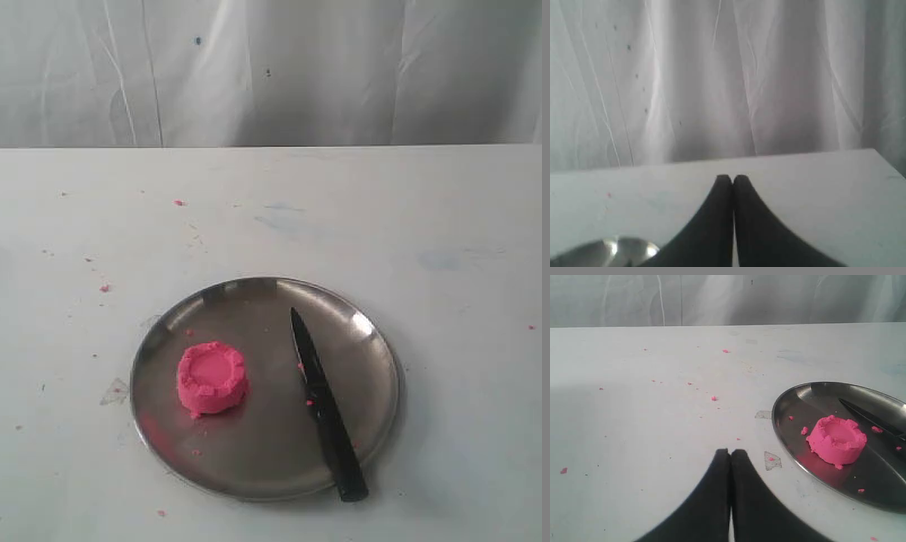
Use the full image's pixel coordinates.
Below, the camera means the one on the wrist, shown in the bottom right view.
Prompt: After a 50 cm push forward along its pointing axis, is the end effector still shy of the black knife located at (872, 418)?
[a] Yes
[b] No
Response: [b] No

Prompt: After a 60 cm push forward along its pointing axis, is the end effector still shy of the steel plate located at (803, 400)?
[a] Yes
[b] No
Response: [b] No

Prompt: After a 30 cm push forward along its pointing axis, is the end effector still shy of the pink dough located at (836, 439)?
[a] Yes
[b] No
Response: [b] No

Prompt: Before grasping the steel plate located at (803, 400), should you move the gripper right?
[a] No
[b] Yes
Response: [b] Yes

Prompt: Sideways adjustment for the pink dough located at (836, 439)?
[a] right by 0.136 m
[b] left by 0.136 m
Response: [a] right by 0.136 m

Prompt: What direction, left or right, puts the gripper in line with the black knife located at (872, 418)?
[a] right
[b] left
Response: [a] right

